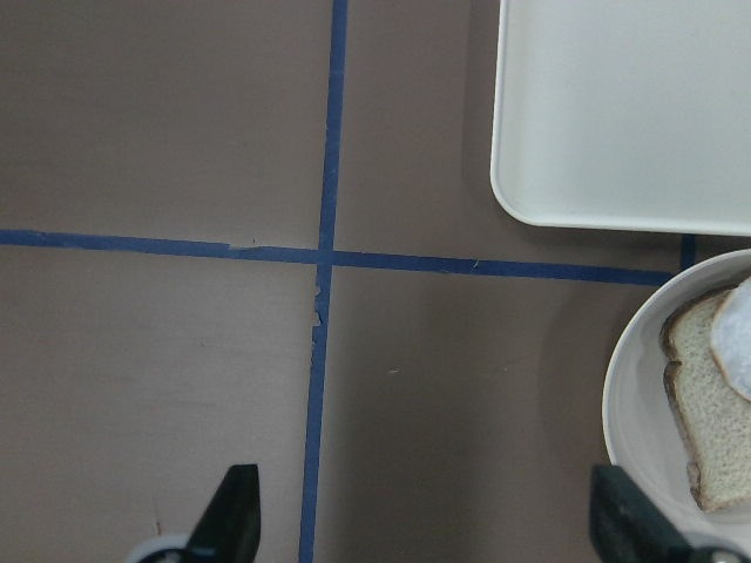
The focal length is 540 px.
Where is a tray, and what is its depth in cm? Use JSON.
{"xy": [622, 120], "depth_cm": 35.3}
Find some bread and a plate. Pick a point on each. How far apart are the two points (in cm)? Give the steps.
Bread: pixel (712, 415), depth ≈ 34.6 cm
Plate: pixel (642, 439), depth ≈ 36.1 cm
Gap in the image plane ≈ 4.3 cm
Depth gap = 36.1 - 34.6 = 1.5 cm
Total distance = √(gap in the image plane² + depth gap²) = √(4.3² + 1.5²) = 4.6 cm
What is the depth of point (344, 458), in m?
0.370
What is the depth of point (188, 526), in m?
0.374
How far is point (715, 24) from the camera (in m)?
0.350
